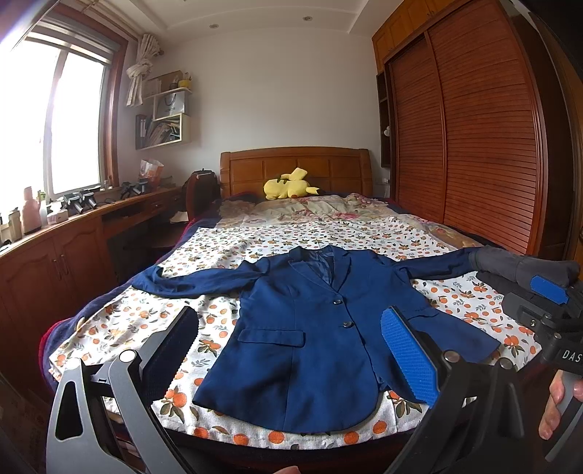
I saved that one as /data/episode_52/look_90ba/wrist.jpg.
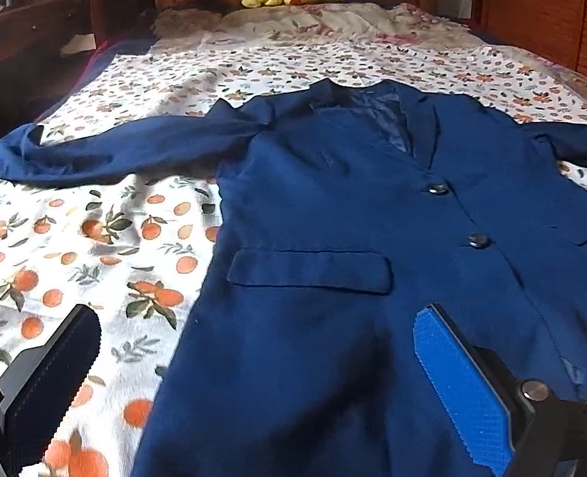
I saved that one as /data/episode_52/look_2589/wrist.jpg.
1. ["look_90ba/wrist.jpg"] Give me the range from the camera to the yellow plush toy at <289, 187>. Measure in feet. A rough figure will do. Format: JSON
{"result_ft": 6}
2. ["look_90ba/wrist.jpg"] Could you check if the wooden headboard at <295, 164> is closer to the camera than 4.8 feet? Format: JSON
{"result": false}
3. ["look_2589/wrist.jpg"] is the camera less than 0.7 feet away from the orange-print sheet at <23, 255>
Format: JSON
{"result": false}
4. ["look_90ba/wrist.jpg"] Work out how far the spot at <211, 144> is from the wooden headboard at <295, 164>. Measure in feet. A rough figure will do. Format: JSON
{"result_ft": 3}
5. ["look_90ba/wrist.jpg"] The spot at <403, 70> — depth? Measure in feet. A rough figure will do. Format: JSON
{"result_ft": 4}
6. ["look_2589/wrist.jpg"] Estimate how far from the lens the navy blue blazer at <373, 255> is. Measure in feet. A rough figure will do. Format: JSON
{"result_ft": 1}
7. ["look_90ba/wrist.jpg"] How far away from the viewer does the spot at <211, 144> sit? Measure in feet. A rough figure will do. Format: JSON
{"result_ft": 7}
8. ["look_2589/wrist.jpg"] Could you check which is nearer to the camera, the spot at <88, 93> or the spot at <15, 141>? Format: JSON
{"result": "spot at <15, 141>"}
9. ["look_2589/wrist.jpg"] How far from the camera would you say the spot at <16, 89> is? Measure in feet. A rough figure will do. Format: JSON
{"result_ft": 4}
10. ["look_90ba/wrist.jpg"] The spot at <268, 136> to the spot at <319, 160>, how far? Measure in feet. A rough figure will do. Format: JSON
{"result_ft": 2}
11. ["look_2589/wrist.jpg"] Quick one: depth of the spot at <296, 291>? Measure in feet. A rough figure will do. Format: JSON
{"result_ft": 1}
